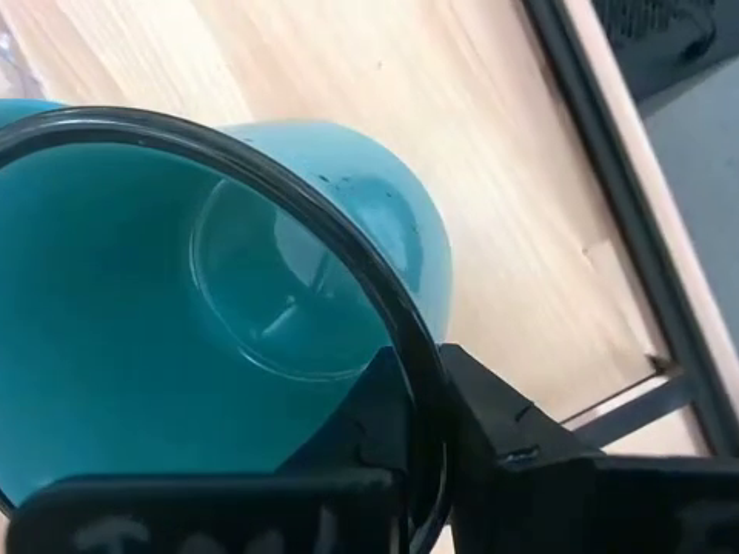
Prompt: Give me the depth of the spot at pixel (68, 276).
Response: Around 0.123 metres.

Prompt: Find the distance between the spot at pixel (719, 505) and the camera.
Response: That's 0.035 metres.

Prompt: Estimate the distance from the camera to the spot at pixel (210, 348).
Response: It's 0.160 metres away.

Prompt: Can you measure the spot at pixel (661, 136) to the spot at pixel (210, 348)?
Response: Straight line: 1.226 metres.

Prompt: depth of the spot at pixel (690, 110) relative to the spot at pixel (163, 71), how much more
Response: Depth difference is 0.866 metres.

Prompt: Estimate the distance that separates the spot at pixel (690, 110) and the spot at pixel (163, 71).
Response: The distance is about 1.220 metres.

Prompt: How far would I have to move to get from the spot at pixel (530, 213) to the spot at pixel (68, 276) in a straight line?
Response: Roughly 0.190 metres in a straight line.

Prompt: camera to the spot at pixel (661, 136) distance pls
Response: The depth is 1.110 metres.

